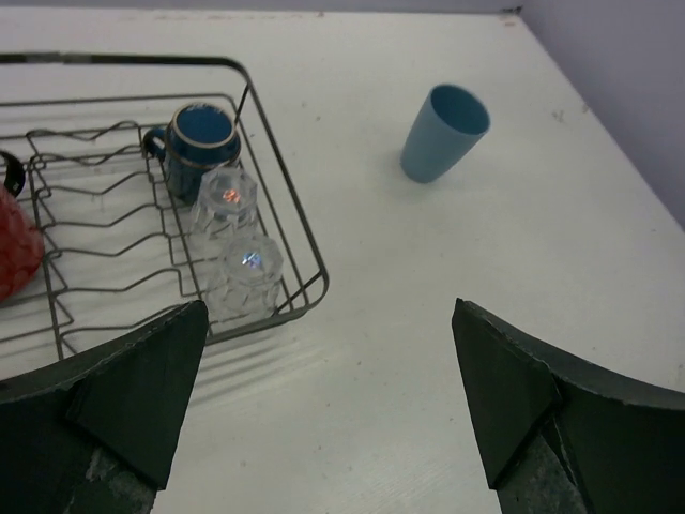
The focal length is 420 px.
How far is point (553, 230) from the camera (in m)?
0.577
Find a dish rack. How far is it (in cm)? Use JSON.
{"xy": [122, 262], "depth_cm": 37.7}
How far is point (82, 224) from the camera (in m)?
0.379
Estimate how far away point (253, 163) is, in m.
0.469
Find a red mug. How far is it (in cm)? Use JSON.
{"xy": [23, 248], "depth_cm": 30.9}
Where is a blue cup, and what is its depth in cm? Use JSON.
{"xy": [431, 150], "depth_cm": 47.9}
